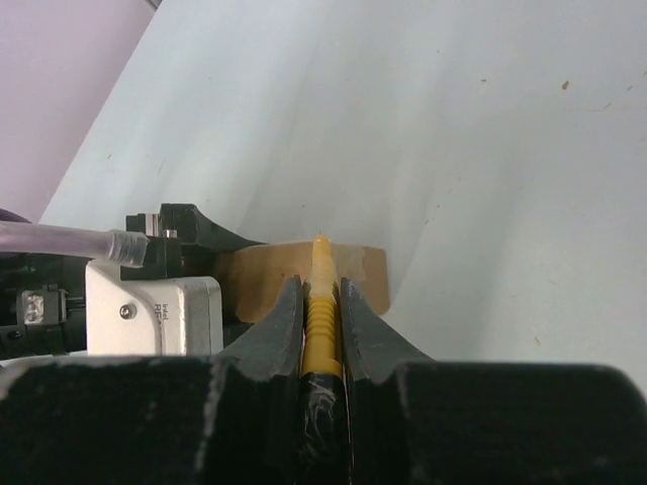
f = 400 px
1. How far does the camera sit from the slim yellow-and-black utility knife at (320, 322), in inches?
4.4 inches
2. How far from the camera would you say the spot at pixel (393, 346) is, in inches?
3.3 inches
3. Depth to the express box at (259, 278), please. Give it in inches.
10.1 inches
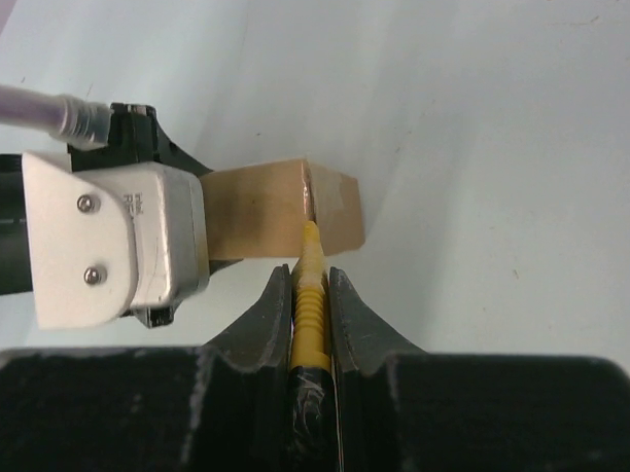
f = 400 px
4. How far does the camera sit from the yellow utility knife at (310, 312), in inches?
4.4 inches
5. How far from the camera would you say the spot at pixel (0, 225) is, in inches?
6.4 inches
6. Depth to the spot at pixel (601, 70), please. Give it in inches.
10.2 inches
